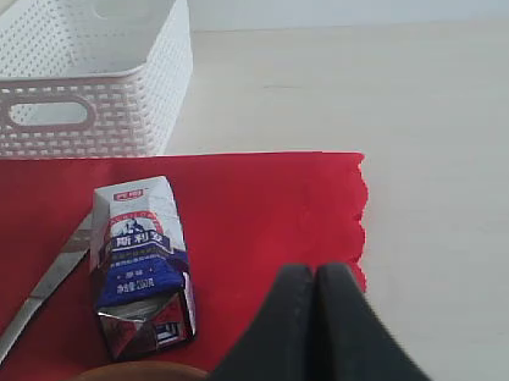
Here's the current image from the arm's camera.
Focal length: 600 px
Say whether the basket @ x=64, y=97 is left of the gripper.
yes
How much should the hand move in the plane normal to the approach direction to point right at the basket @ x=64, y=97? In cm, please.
left: 16.9, down: 4.5
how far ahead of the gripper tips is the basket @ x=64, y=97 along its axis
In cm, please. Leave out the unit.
30.5
